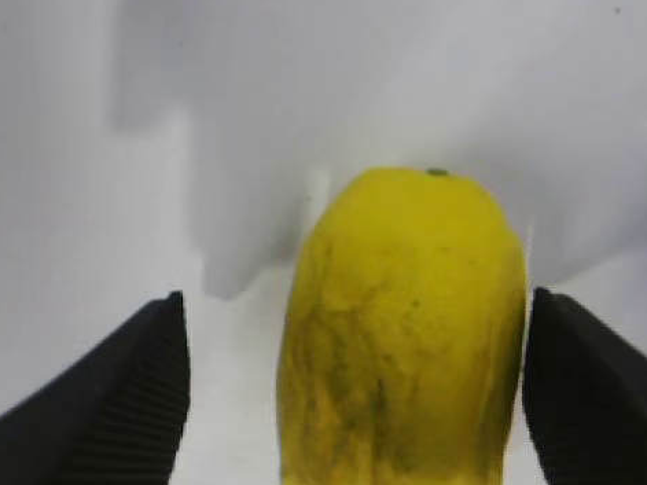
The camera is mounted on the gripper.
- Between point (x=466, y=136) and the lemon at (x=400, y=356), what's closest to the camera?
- The lemon at (x=400, y=356)
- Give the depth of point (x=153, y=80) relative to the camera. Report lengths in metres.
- 0.142 m
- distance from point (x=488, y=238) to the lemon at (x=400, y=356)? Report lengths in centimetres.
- 2.3 cm
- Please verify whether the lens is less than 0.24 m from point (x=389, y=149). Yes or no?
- Yes
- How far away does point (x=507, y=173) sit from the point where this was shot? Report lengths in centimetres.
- 14.0 cm
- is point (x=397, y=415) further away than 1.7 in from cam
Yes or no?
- Yes
